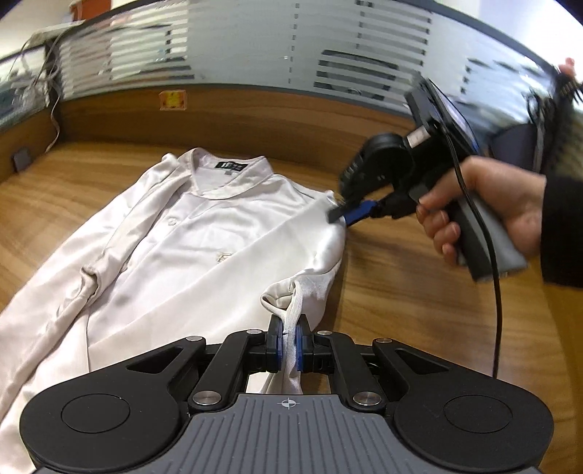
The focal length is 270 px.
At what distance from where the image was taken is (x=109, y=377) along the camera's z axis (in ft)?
0.18

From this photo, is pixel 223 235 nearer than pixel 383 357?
No

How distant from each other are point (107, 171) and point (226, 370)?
19.42 inches

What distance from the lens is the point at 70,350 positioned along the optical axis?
16.1 cm

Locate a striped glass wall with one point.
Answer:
[254,43]

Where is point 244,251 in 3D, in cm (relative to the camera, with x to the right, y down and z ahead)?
(-4.6, 0.3, 27.0)

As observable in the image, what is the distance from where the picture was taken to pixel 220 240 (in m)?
0.28

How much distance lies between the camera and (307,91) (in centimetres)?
39.0

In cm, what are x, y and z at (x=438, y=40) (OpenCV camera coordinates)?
(22.7, -32.0, 27.7)

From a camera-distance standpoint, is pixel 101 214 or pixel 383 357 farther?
pixel 101 214

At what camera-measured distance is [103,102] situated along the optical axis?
1.495 ft

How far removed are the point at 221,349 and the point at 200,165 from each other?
1.257 ft

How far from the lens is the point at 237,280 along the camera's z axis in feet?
0.81

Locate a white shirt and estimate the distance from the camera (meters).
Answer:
[204,233], 0.285 meters

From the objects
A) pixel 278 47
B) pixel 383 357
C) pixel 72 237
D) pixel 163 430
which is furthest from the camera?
pixel 278 47

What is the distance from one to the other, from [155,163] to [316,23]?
0.36 meters

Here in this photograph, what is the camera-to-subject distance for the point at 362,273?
0.912 ft

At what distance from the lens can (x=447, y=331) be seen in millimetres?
227

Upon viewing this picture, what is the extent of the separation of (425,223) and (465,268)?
5.31 inches
